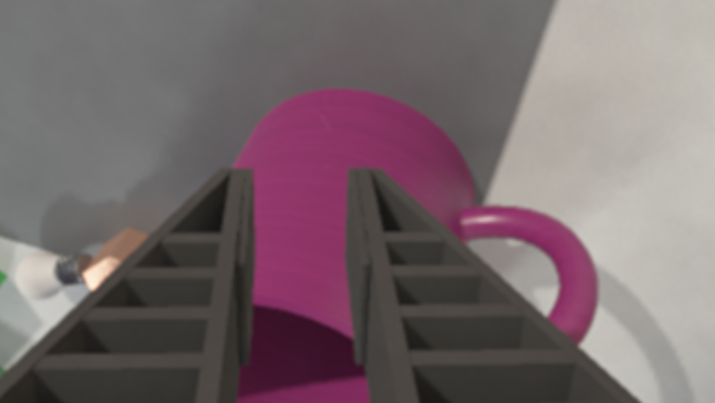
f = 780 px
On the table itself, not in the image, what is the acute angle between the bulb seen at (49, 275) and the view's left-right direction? 22 degrees.
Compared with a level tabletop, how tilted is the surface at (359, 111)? 90 degrees.
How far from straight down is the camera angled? 42 degrees.
